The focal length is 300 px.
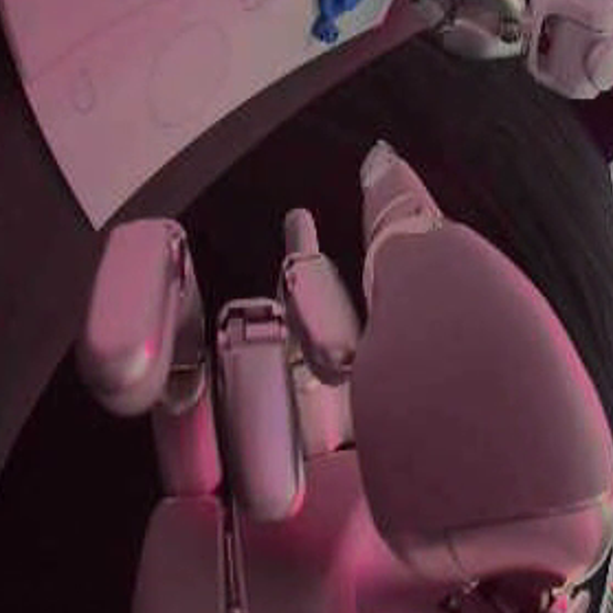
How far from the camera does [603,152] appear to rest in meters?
1.515

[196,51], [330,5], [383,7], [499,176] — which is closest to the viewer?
[196,51]

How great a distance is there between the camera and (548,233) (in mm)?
849

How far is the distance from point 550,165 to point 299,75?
1.405 metres

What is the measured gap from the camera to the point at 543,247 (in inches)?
32.18

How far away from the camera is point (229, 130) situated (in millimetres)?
268

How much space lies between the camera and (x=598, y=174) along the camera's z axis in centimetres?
129.9

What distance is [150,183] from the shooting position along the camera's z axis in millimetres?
221

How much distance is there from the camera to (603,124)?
142.4 centimetres

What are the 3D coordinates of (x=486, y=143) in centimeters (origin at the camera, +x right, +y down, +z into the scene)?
(63.6, -47.7, 86.2)

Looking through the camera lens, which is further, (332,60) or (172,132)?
(332,60)

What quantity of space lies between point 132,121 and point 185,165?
92 mm

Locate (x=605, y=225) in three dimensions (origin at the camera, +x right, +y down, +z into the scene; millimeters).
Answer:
(1735, -363, 1104)

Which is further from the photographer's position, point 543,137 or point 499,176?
point 543,137

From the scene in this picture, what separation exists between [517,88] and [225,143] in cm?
168.0

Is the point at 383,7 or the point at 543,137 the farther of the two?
the point at 543,137

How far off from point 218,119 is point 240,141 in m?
0.075

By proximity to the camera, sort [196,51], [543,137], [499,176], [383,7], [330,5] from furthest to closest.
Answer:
[543,137]
[499,176]
[383,7]
[330,5]
[196,51]

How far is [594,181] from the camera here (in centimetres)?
122.3

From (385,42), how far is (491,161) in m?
0.680

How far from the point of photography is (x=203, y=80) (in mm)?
179

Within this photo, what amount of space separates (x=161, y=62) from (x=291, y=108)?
8.73 inches

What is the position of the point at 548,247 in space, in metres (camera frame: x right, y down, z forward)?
(0.875, -0.165, 0.825)
